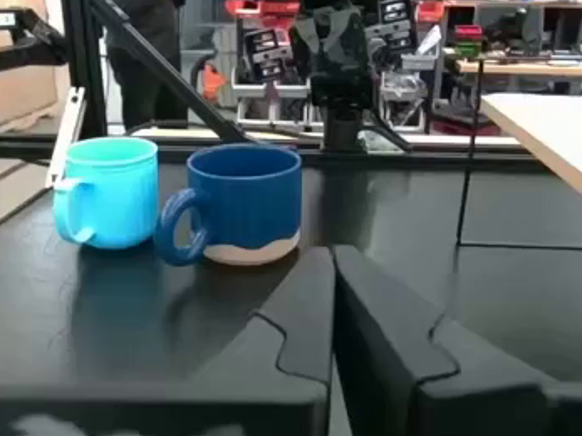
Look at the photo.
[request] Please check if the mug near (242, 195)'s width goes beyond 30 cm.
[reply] No
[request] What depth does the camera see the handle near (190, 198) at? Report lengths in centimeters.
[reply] Around 45.3 cm
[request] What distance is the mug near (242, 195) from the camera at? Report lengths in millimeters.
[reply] Around 462 mm
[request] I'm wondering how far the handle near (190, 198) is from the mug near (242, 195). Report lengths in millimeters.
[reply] Around 44 mm
